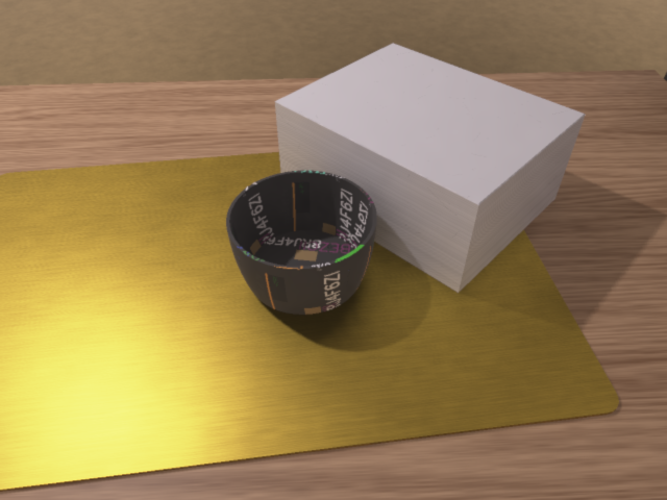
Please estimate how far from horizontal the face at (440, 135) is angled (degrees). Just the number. 0
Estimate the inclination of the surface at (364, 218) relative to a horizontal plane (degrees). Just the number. 85
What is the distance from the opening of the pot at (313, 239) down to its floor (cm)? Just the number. 6
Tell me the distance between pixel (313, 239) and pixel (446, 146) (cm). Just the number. 15
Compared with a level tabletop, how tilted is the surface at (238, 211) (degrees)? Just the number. 87
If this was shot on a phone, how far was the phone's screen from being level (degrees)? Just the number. 46
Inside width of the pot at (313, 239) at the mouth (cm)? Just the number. 11
